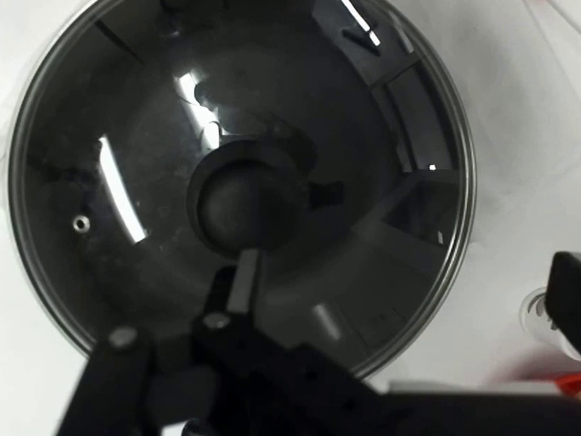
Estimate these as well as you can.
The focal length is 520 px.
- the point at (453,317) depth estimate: 0.424m
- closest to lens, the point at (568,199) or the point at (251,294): the point at (251,294)
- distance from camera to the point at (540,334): 0.409m
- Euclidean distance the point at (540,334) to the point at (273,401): 0.380m
